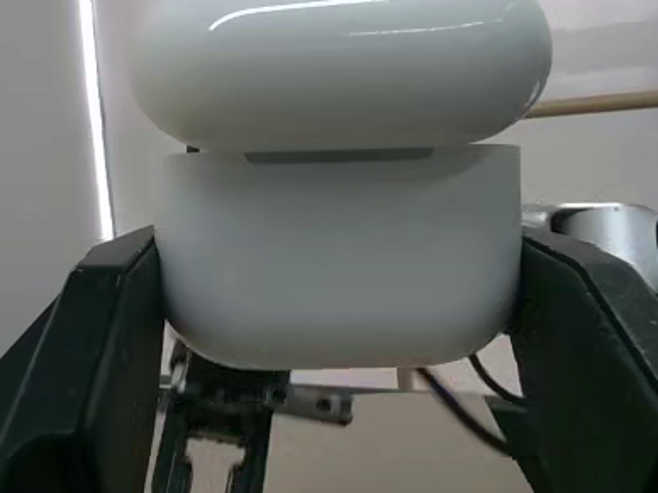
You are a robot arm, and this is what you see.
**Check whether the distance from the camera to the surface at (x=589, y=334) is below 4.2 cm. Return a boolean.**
False

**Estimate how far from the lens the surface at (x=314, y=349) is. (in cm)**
About 8.9 cm.

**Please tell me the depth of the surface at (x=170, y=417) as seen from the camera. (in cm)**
About 30.7 cm.

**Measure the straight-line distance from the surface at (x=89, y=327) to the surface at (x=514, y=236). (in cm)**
About 5.6 cm.

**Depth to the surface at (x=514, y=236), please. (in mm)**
About 91 mm.

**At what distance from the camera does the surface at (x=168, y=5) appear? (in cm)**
About 7.3 cm.

